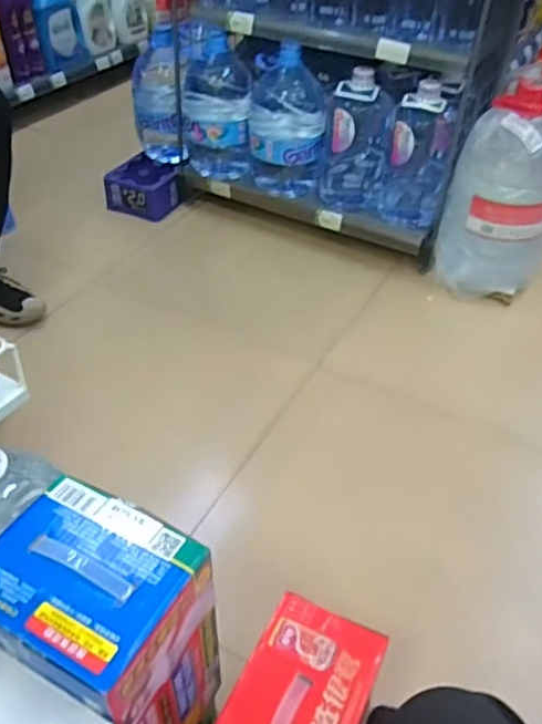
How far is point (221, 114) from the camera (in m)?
1.639
